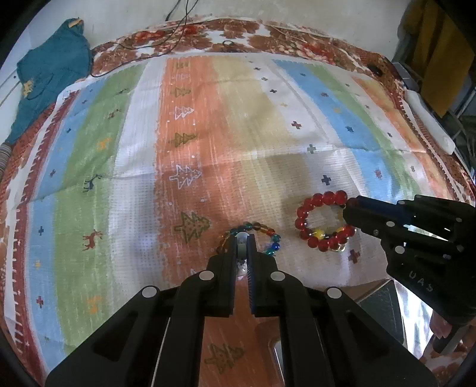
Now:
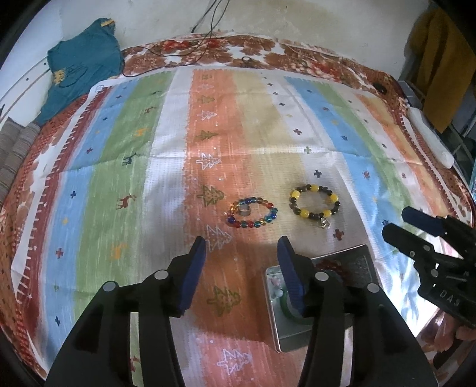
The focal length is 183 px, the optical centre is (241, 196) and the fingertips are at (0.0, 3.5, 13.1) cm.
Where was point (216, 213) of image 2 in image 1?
[201, 251]
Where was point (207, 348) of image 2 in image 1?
out of view
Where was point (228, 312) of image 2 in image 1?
[231, 368]
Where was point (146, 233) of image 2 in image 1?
[120, 283]
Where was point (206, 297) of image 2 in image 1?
[202, 358]
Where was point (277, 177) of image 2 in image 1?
[277, 190]
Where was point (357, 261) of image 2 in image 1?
[378, 293]
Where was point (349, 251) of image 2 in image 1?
[374, 285]
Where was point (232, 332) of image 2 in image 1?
[238, 384]
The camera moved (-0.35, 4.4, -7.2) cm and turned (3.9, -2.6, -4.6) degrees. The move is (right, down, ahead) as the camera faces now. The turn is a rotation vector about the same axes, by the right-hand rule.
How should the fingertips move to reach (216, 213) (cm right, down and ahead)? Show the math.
Match in image 1: (201, 251)
Lens distortion: small
With the camera's turn undone = (201, 251) rotated by (-3.9, 2.6, 4.6) degrees = (204, 261)
Disparity in y = 261 - 213 = 48 px
Pixels from centre = 261 - 196 = 65 px
Depth = (focal length * move down - pixels from centre * move ahead) / disparity = (183 * 4.4 - 65 * (-7.2)) / 48 = (805.2 - (-468)) / 48 = 1273.2 / 48 = 26.5 cm
Right of the camera = (x - centre x) * depth / focal length = (216 - 241) * 26.5 / 183 = -3.6 cm
Down from the camera = (y - centre y) * depth / focal length = (213 - 196) * 26.5 / 183 = 2.5 cm
Offset = (right, down, depth) - fingertips = (-3.6, 2.5, 26.5) - (0.0, 3.5, 13.1) = (-3.6, -1.0, 13.4) cm
Between the fingers? no
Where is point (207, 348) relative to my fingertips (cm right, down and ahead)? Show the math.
Match in image 1: out of view, so can't triangulate
Depth by eye: about 15.4 cm
Right of the camera: about -3.9 cm
Down from the camera: about 17.5 cm
Offset = (right, down, depth) - fingertips = (-3.9, 17.5, 15.4) - (0.0, 3.5, 13.1) = (-3.9, 14.0, 2.3) cm
Between the fingers? no
